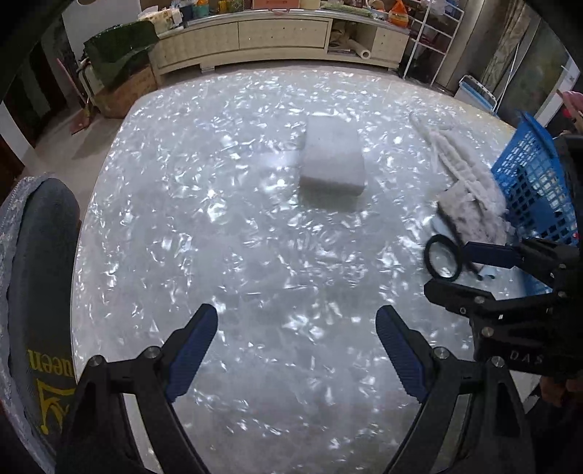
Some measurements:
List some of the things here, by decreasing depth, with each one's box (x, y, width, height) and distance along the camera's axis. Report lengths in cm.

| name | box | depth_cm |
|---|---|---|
| white fluffy cloth | [410, 114, 99, 131] | 19.6 |
| white foam block | [300, 116, 65, 79] | 19.2 |

